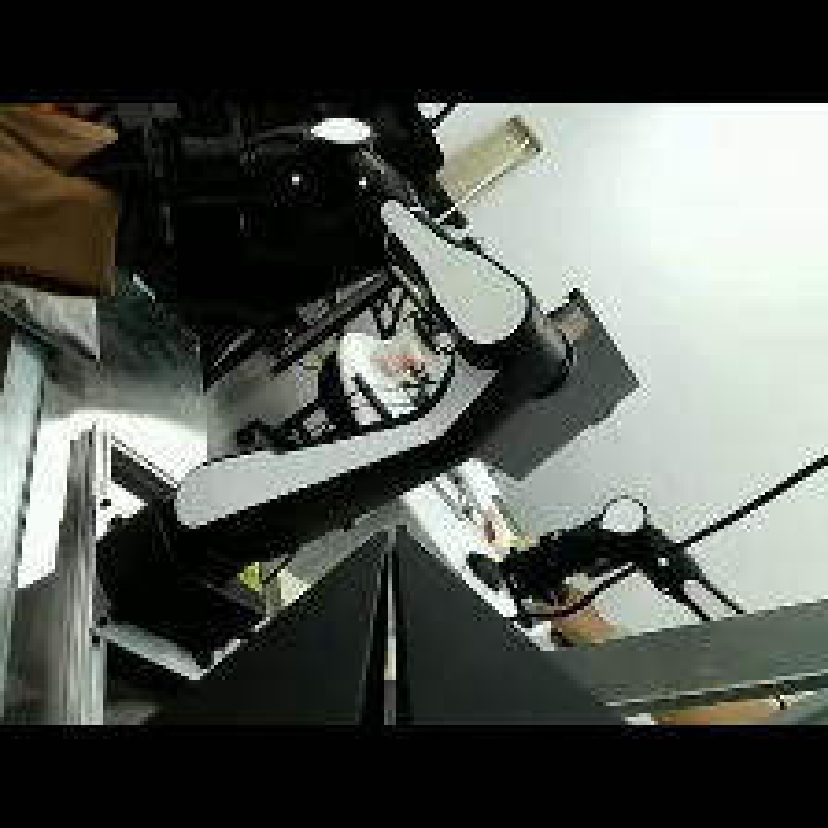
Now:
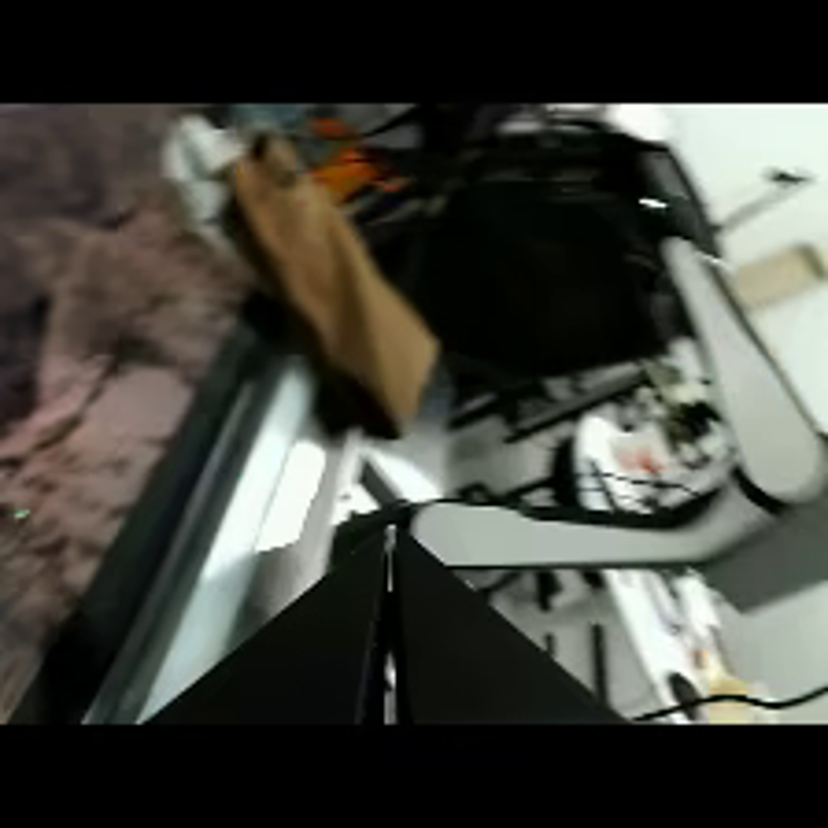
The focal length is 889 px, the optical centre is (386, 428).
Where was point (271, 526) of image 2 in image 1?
[27, 559]
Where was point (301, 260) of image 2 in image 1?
out of view
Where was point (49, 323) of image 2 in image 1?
out of view
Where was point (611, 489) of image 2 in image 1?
[379, 401]
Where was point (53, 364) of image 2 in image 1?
out of view
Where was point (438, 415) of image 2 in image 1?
[190, 378]
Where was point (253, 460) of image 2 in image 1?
out of view
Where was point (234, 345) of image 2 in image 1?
out of view
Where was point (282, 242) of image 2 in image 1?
out of view
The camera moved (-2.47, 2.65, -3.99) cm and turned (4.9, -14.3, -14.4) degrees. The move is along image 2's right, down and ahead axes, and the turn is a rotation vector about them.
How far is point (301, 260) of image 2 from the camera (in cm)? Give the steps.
In image 1: out of view, so can't triangulate
Depth by eye ≈ 91.5 cm
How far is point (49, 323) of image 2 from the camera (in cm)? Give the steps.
In image 1: out of view, so can't triangulate
Depth by eye ≈ 62.1 cm
